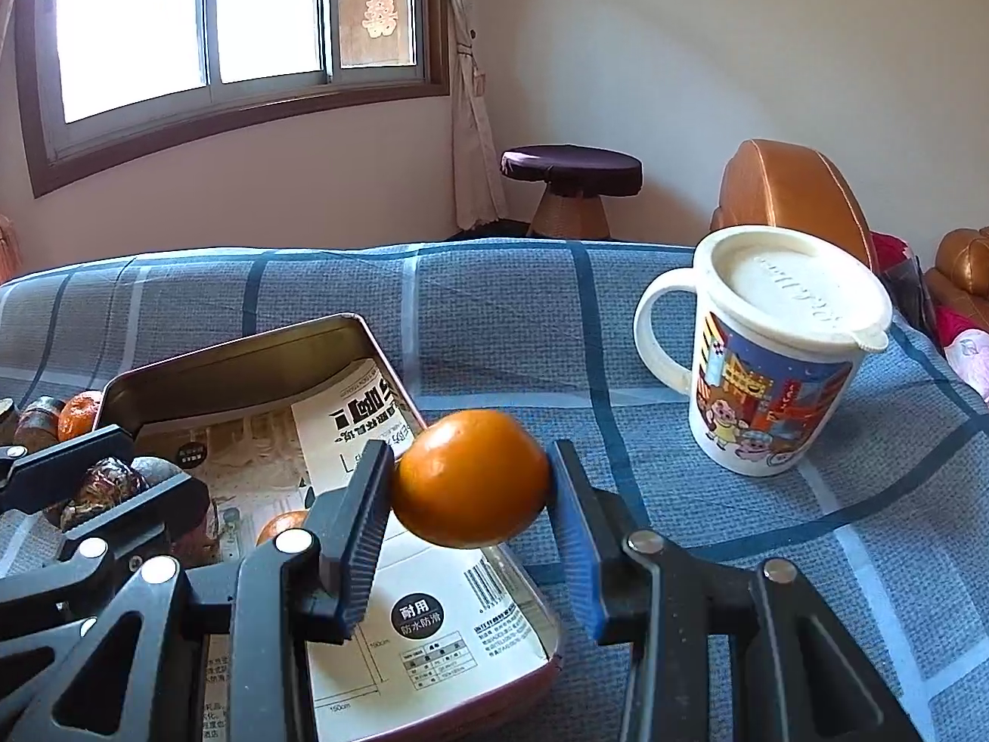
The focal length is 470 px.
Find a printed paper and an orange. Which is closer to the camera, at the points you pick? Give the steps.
Printed paper: pixel (430, 635), depth ≈ 13.8 cm
Orange: pixel (470, 478), depth ≈ 10.0 cm
Depths: 10.0 < 13.8
Closer to the camera: orange
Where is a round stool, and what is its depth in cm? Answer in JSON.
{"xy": [568, 178], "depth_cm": 173.7}
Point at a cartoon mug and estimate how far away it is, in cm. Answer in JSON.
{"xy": [764, 358], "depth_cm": 15.4}
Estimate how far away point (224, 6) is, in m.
1.08
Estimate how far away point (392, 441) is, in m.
0.21
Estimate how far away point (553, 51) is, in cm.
199.7
